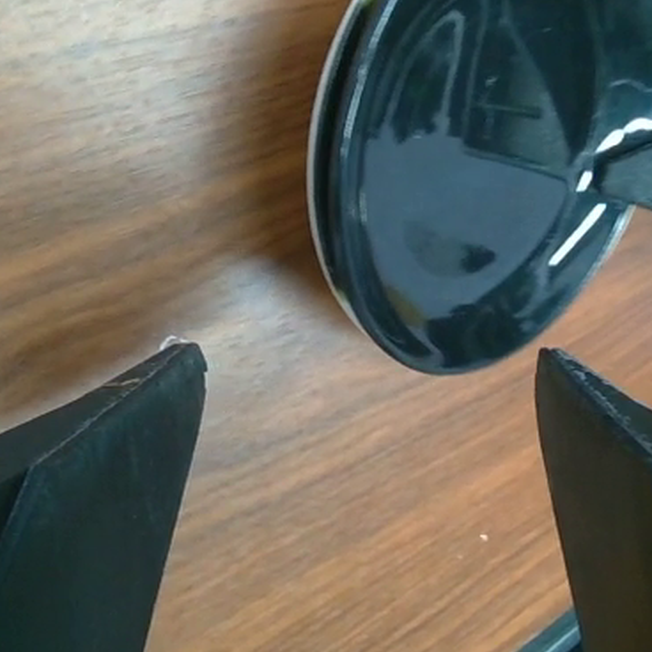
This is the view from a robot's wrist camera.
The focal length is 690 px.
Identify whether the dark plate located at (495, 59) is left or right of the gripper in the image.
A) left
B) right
B)
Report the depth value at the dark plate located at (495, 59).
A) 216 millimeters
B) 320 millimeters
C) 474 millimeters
A)
